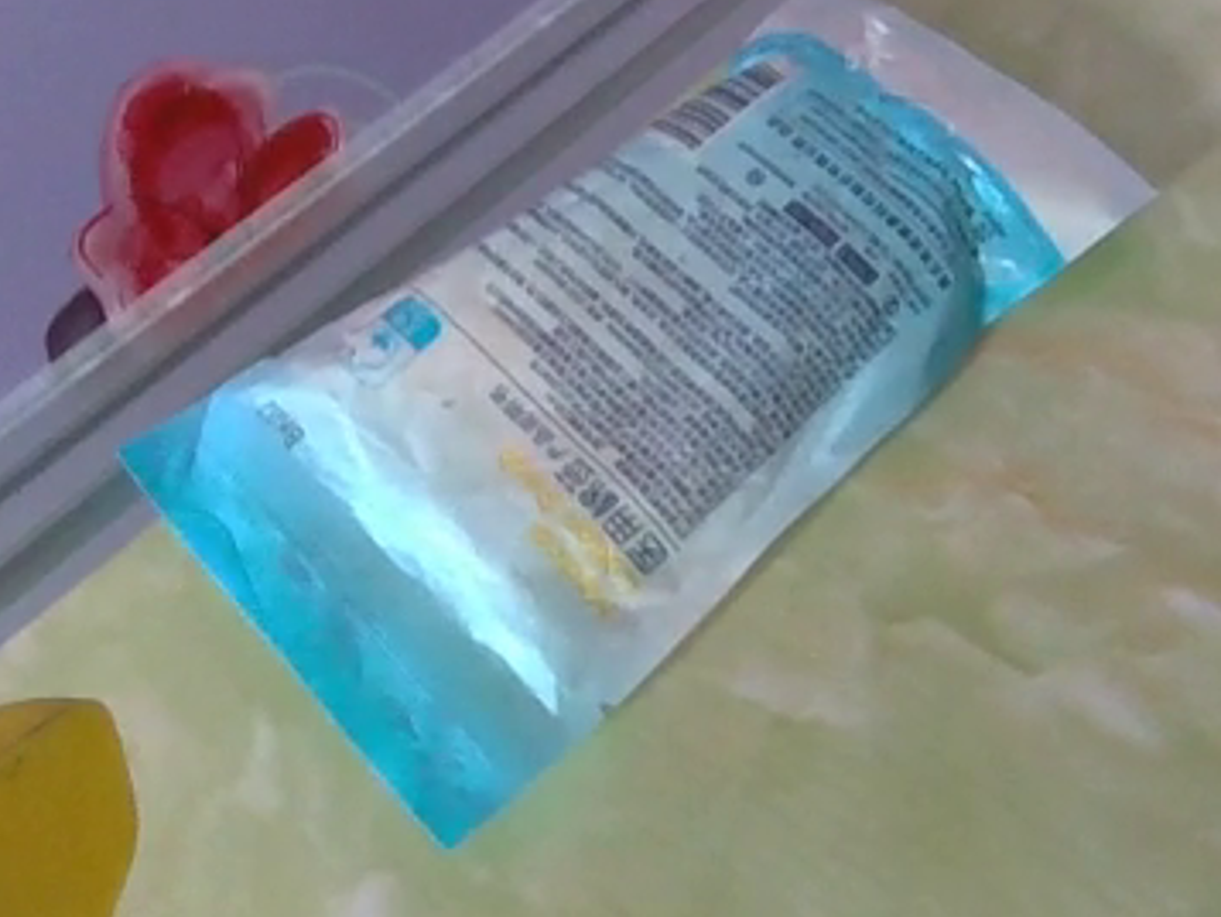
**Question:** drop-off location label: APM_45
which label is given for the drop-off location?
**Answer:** The drop-off location label is APM_45.

**Question:** Tell me how far into the scene the pale blue plastic packet @ (610, 412) sits, measured from the camera. Report lengths in meters.
**Answer:** 0.226m

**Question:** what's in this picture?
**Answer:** A shiny blue and white plastic packet with printed text on its back lies on a mottled yellow-green surface against a grey edge, with a red shape at the upper left and a yellow one at the lower left.

**Question:** gripper aperture needed for the pale blue plastic packet @ (610, 412) in meters?
**Answer:** 0.077m

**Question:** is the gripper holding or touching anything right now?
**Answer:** can't tell, no gripper clearly visible

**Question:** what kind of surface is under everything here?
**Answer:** a mottled yellow-green surface

